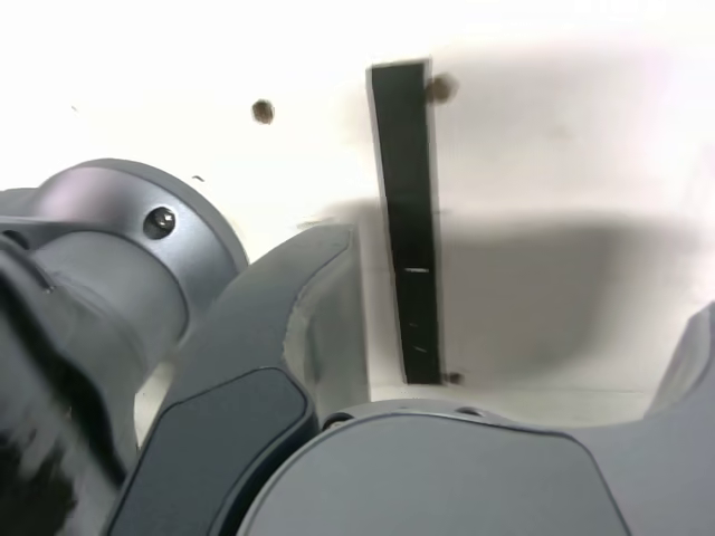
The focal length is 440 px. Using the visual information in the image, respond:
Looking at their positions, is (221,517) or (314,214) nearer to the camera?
(221,517)

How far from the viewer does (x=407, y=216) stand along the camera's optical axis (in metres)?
0.174

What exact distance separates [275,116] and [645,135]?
0.421 ft

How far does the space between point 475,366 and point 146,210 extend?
162 mm

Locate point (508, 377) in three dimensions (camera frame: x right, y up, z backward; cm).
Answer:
(7.5, -5.3, -21.0)

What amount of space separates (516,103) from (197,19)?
0.112m

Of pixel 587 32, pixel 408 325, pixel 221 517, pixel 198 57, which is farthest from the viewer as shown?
pixel 408 325

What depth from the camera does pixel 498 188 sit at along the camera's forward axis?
162mm

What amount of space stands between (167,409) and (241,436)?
15 millimetres

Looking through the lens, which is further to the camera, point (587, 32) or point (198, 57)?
point (198, 57)

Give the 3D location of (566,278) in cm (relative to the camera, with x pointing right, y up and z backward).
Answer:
(8.7, -0.4, -17.7)

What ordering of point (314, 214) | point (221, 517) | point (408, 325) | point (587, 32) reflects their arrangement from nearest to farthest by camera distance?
point (221, 517) → point (587, 32) → point (314, 214) → point (408, 325)

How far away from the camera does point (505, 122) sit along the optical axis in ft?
0.491

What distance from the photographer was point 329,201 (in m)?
0.176

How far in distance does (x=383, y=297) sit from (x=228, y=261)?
0.070 meters

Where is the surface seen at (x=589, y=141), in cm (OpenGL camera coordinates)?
(8.1, 4.4, -14.9)

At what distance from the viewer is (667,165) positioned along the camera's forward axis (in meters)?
0.149

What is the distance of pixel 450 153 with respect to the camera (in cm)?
15.8

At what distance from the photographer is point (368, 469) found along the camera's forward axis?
5.6 centimetres

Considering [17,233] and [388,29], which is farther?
[17,233]

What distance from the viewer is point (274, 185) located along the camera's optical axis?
17.6 cm

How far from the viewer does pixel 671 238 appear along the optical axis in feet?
0.531

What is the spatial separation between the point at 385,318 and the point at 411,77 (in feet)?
0.342
